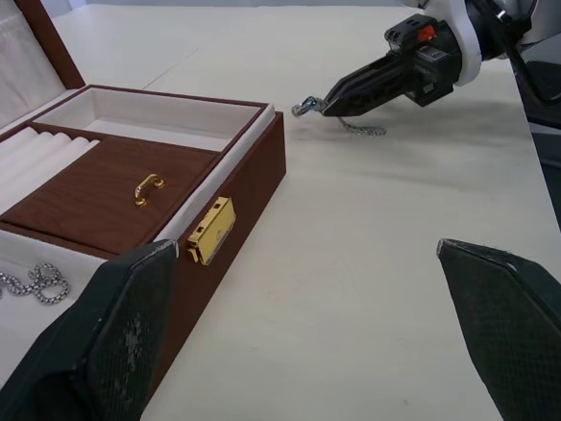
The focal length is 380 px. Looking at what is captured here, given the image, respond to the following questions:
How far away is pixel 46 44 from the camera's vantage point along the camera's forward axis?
0.995 ft

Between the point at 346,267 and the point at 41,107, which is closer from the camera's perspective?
the point at 346,267

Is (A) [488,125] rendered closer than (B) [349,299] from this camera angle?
No

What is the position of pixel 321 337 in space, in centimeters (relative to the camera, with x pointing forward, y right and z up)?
(18.0, 1.9, -6.0)

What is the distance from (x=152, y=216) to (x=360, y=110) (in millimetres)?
199

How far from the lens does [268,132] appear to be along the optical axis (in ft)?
0.802

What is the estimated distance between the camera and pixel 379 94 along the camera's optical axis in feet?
0.974

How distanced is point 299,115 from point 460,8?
0.488 ft

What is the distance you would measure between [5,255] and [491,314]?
0.681 ft

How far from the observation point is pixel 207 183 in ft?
0.625

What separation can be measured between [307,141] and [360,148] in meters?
0.045

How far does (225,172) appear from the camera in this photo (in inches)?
8.07

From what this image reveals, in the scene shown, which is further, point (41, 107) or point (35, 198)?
point (41, 107)

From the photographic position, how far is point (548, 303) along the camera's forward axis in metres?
0.064

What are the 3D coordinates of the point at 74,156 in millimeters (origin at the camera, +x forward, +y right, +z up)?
(231, -127, 33)

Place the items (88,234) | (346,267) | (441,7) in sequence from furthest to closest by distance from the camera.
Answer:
(441,7) > (346,267) > (88,234)

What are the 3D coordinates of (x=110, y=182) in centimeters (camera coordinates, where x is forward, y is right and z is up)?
(19.8, -8.9, 1.5)

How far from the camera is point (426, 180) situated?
0.266 m

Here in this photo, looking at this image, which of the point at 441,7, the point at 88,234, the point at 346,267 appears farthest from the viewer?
the point at 441,7

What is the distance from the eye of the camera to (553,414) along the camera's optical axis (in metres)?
0.062

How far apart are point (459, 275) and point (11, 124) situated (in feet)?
1.054

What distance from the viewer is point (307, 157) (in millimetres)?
302

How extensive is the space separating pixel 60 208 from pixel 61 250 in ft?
0.102
